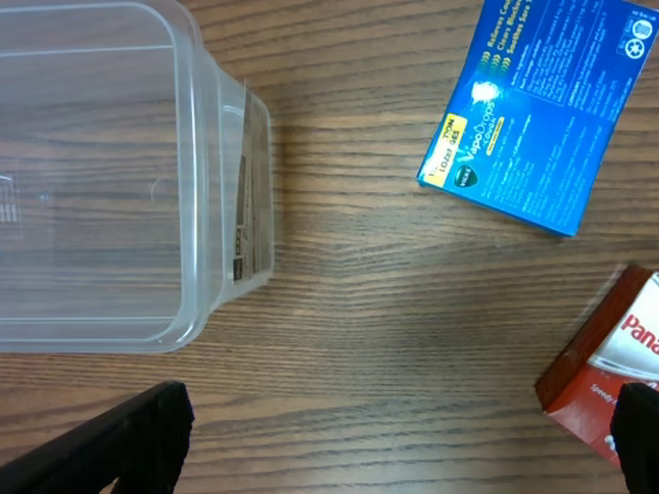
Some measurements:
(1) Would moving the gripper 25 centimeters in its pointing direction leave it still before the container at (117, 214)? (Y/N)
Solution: N
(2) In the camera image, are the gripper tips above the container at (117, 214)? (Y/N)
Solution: N.
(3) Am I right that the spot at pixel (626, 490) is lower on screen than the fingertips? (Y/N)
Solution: Y.
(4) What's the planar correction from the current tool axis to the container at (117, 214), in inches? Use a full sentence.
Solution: Move the gripper 6.8 inches to the left and 1.0 inches down.
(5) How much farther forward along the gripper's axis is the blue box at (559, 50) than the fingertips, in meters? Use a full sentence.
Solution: Measured along the approach axis, the fingertips are short of the blue box at (559, 50) by 0.157 meters.
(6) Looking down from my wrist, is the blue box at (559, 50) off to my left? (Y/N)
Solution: N
